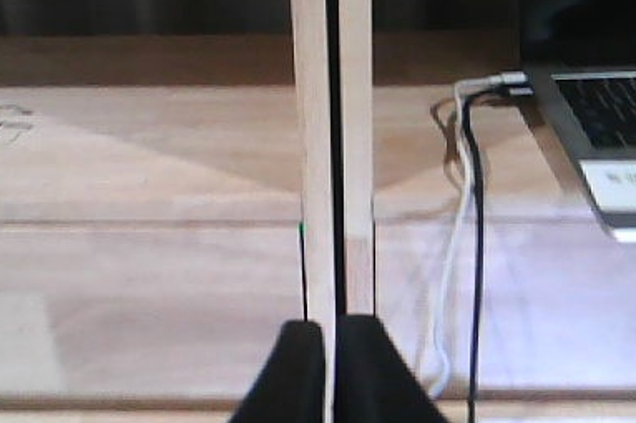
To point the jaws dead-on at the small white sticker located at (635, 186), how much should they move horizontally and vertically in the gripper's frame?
Right: 17.9 cm / down: 11.1 cm
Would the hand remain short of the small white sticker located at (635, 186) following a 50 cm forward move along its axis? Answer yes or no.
No
